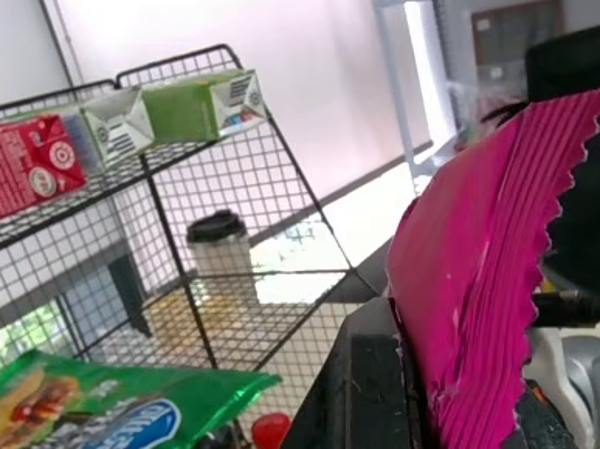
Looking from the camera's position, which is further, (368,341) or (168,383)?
(168,383)

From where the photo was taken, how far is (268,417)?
1.363ft

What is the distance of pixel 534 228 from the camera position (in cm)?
6.3

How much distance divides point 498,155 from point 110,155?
0.362 m

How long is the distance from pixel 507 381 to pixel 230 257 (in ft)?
2.646

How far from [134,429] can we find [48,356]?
0.138m

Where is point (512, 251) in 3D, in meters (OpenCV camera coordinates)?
(0.023, 0.003, 0.064)

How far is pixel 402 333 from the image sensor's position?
80 millimetres

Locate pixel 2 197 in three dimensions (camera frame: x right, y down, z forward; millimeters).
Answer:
(-156, -14, 333)

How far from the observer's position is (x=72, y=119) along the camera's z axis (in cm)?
37.5

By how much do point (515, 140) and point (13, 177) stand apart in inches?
12.73

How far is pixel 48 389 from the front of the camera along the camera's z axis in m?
0.376

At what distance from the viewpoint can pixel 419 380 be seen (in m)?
0.071

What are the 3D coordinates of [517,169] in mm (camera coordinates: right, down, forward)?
(24, -6, 67)

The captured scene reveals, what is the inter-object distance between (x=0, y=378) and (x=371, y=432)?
1.332 ft

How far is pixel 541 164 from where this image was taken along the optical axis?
6.5cm

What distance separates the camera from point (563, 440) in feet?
0.214

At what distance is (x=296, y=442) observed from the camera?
0.067 metres

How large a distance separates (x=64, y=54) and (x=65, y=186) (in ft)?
2.684
